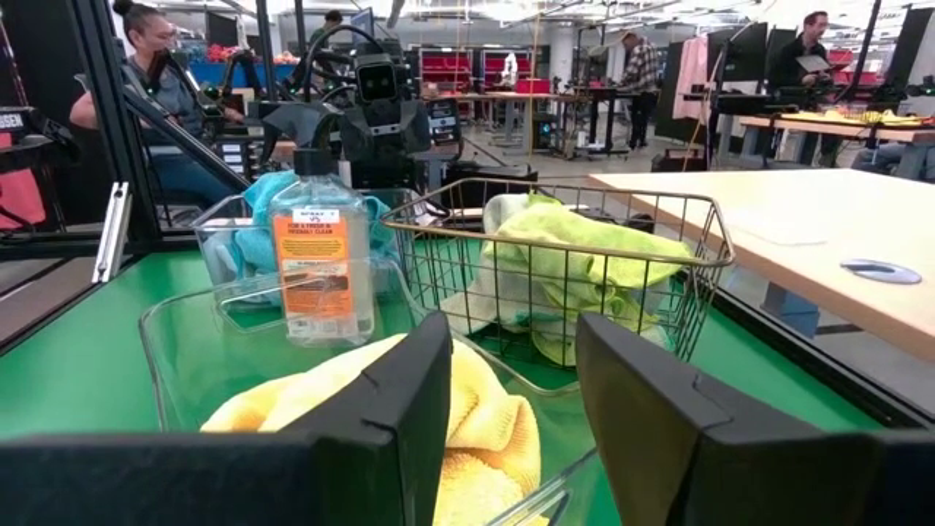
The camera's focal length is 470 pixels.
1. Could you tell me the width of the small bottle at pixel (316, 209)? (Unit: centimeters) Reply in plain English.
The span of the small bottle at pixel (316, 209) from edge to edge is 8.0 centimeters.
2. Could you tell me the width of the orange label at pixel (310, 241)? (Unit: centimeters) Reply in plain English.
The span of the orange label at pixel (310, 241) from edge to edge is 5.9 centimeters.
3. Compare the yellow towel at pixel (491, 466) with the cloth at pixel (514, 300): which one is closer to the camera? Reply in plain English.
Of the two, the yellow towel at pixel (491, 466) and the cloth at pixel (514, 300), the one nearest the camera is the yellow towel.
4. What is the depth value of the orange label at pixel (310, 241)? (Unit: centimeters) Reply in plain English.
In this image, the depth of the orange label at pixel (310, 241) is roughly 41.1 centimeters.
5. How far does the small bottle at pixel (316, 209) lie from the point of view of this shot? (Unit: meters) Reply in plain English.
The z-distance from the camera to the small bottle at pixel (316, 209) is 0.402 meters.
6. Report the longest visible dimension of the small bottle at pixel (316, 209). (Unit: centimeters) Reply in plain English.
From one end to the other, the small bottle at pixel (316, 209) is roughly 18.2 centimeters.
